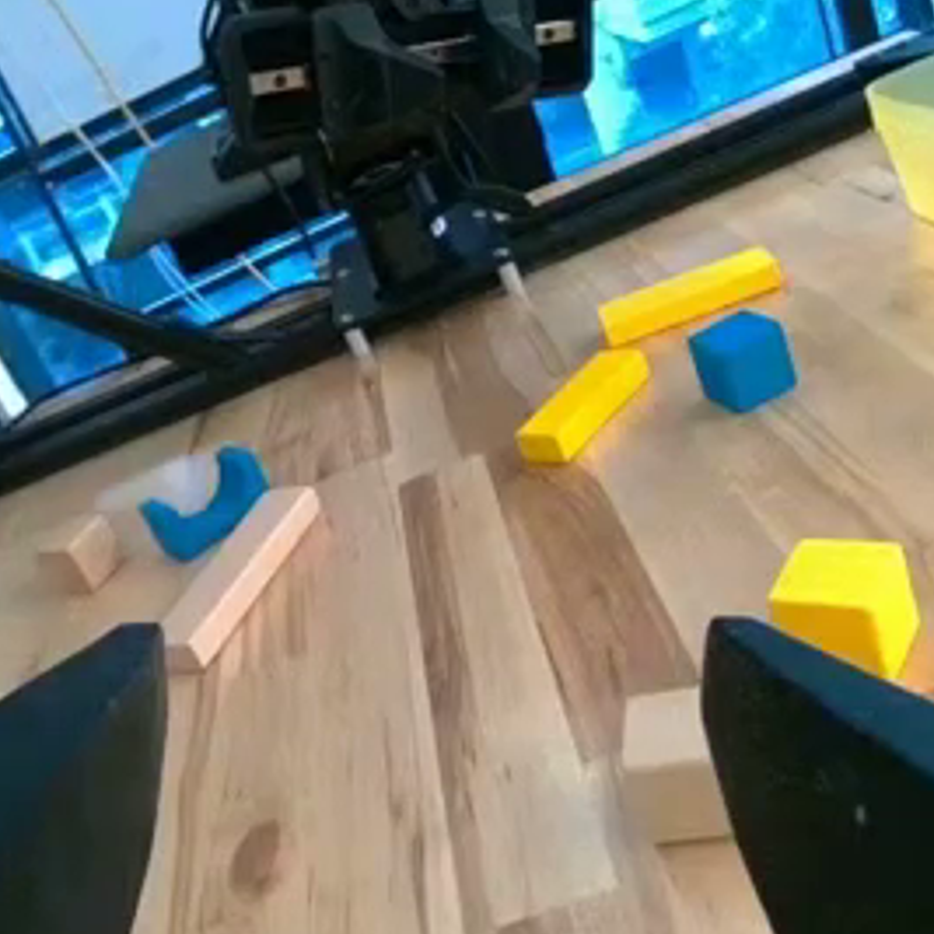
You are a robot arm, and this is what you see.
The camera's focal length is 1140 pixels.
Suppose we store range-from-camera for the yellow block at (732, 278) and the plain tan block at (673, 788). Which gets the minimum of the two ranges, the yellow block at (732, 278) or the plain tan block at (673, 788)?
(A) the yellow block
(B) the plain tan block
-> B
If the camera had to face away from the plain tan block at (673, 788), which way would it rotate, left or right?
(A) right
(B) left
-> B
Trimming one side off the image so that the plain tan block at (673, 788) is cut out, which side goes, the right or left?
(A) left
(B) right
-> B
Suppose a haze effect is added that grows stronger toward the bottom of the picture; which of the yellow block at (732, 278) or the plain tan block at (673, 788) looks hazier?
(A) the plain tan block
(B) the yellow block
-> A
